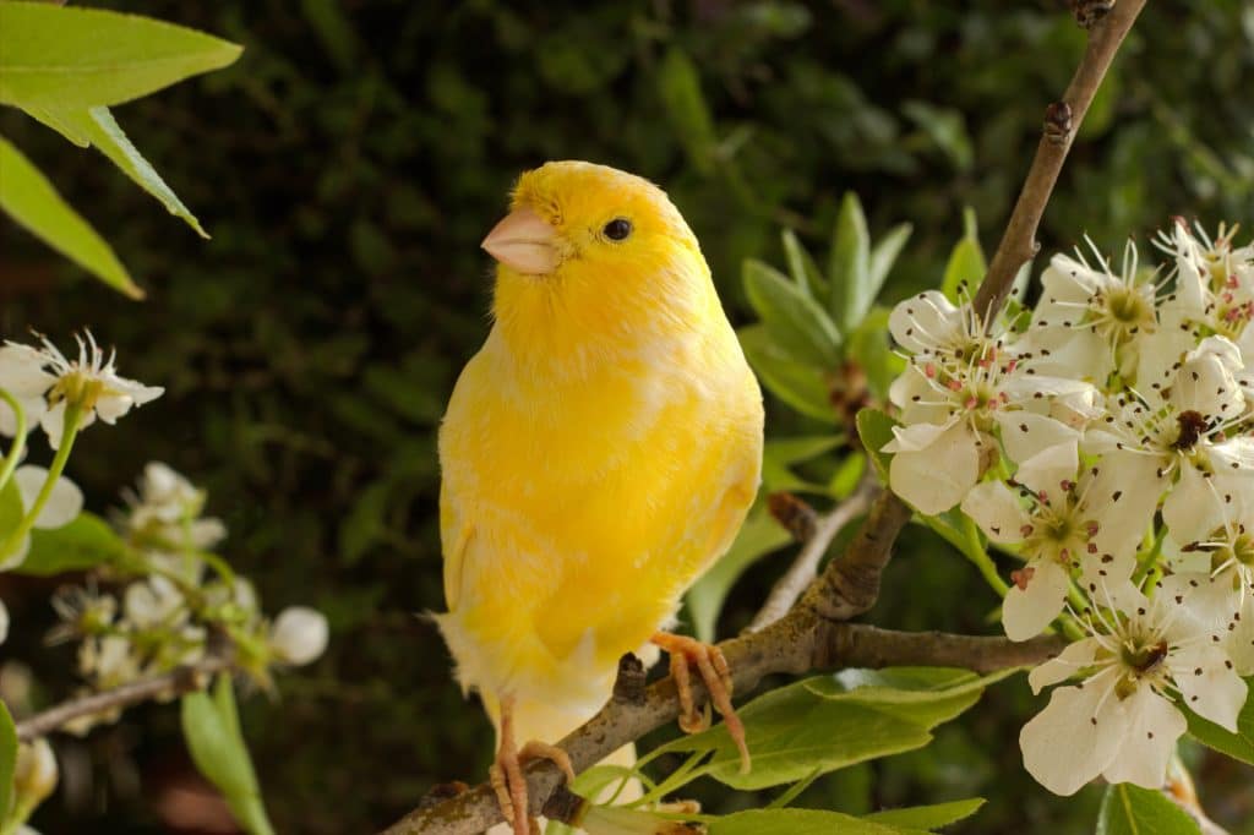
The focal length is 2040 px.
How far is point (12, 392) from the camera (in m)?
0.331
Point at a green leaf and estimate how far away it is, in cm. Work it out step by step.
Location: (835, 724)
Opposite edges: (655, 753), (1013, 671)
Size in the image = sqrt((1013 - 655)^2 + (753 - 671)^2) = 367 px
True size: about 6.1 cm
Distance = focal length * true size / size in the image = 2040 * 6.1 / 367 = 33.9 cm
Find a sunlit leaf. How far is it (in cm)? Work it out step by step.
Location: (115, 152)
Opposite edges: (48, 107), (208, 236)
Size in the image = sqrt((208 - 48)^2 + (236 - 107)^2) = 206 px
True size: about 2.8 cm
Distance = focal length * true size / size in the image = 2040 * 2.8 / 206 = 27.7 cm
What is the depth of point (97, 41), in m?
0.258
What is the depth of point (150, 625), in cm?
45.1
